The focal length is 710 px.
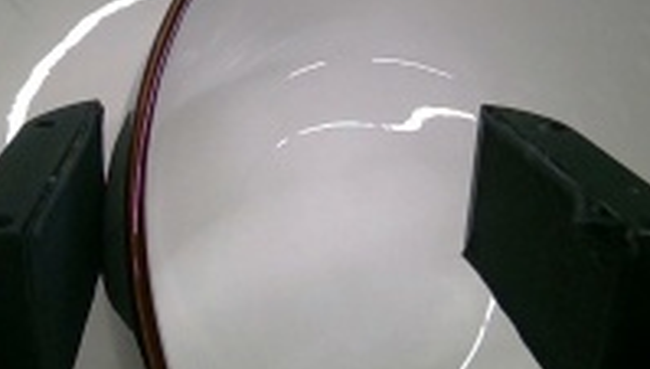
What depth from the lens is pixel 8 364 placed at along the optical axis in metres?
0.07

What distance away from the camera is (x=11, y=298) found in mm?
66

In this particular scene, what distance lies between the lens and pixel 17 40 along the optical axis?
13.5 centimetres

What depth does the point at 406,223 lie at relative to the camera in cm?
16.5

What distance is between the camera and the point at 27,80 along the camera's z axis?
0.14m

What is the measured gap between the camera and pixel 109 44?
147 millimetres

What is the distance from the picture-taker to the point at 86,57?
144 millimetres
